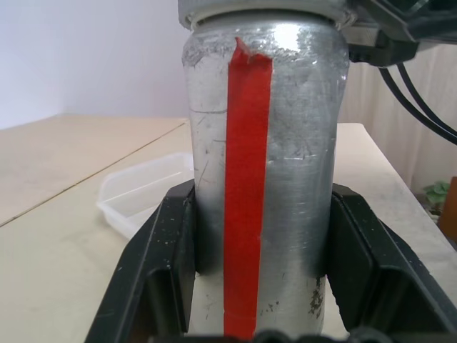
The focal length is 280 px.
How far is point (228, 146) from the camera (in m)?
0.07
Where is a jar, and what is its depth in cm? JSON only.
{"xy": [260, 163], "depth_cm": 6.4}
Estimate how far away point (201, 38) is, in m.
0.07
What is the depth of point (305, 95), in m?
0.06
